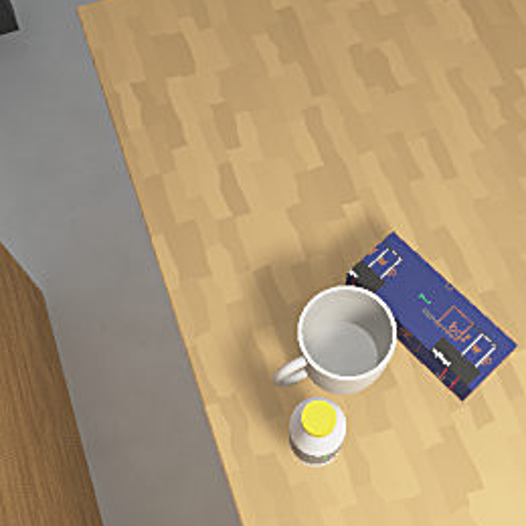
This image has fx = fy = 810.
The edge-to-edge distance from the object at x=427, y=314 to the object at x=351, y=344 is 9 mm.
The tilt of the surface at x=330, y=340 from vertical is 90°.
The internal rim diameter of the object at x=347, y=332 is 84 mm.
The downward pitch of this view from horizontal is 68°.
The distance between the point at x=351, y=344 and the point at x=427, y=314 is 87 mm.
